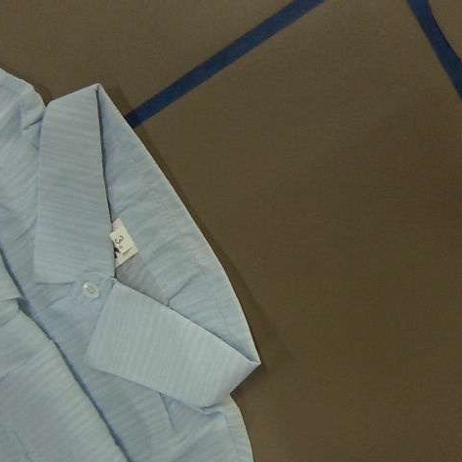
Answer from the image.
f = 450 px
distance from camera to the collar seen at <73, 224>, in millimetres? 297 millimetres
